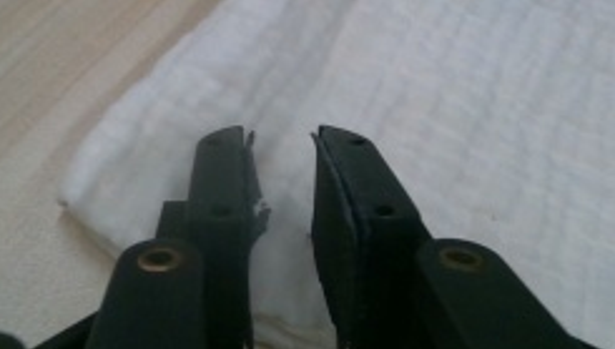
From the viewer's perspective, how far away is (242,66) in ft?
0.381

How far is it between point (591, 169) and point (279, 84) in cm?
9.1

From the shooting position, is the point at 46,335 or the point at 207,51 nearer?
the point at 46,335

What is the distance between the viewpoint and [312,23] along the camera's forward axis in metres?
0.138

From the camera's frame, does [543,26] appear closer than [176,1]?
No

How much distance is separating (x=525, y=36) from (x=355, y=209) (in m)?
0.119

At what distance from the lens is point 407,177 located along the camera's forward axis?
13.8cm

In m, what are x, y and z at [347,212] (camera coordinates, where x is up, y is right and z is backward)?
(-0.005, 0.005, -0.079)

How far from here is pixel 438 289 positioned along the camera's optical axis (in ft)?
0.222

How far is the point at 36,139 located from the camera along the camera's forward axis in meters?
0.112

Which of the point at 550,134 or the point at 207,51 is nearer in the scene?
the point at 207,51

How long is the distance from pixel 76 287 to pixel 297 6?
0.083 meters

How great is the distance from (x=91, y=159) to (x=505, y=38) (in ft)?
0.412

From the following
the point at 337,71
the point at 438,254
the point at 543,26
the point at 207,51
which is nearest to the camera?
the point at 438,254

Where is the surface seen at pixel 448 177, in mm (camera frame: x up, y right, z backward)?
(0, 34, -143)

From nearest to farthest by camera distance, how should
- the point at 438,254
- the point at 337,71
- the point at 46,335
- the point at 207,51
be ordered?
the point at 438,254 → the point at 46,335 → the point at 207,51 → the point at 337,71

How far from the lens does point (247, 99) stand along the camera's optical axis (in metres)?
0.106

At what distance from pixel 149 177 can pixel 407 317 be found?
48mm

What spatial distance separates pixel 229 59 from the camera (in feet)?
0.398

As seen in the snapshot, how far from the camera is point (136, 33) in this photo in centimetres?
13.1

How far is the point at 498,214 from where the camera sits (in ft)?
0.474

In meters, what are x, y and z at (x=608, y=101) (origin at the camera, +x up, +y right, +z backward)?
(0.021, 0.085, -0.169)

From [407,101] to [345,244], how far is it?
0.077m
